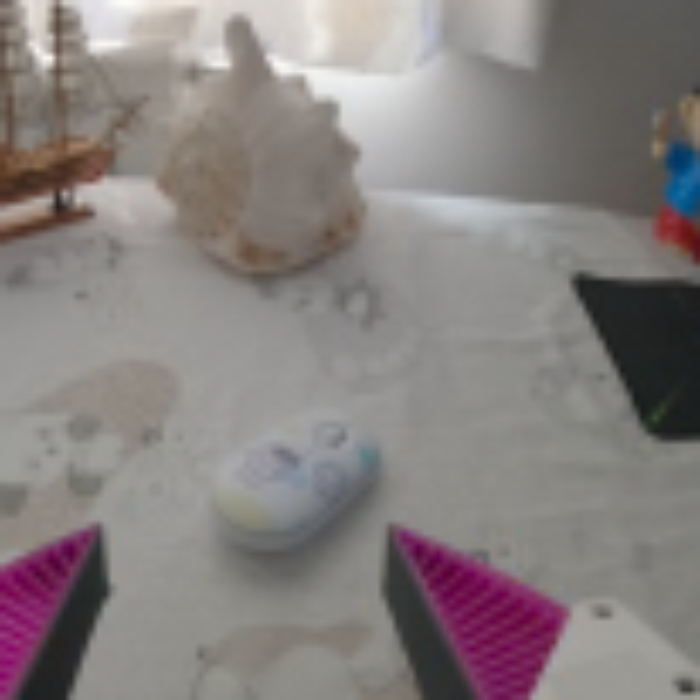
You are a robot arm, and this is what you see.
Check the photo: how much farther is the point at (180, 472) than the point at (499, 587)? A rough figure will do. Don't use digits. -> One hundred eighty-six millimetres.
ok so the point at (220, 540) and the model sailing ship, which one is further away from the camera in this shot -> The model sailing ship.
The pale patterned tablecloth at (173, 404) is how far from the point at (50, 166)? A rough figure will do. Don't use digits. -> Two hundred sixty-three millimetres.
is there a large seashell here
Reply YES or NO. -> YES.
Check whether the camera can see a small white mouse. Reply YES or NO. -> YES.
